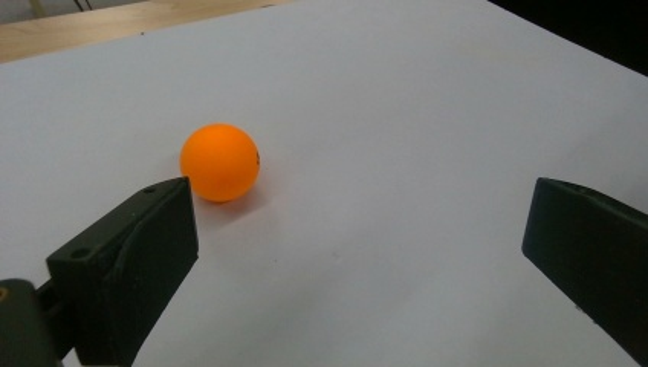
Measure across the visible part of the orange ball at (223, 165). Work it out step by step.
True span ≈ 4.1 cm
Edges: (191, 133), (249, 191)
Apparent span = √((249 - 191)² + (191 - 133)²) = 82 px
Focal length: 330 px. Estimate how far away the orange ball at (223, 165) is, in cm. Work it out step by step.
Distance = focal length · true span / apparent span = 330 · 4.1 / 82 = 16.5 cm
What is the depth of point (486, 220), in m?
0.20
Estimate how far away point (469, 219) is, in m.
0.20
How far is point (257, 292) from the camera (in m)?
0.15
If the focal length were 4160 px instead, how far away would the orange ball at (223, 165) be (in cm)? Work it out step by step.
Distance = focal length · true span / apparent span = 4160 · 4.1 / 82 = 208.0 cm
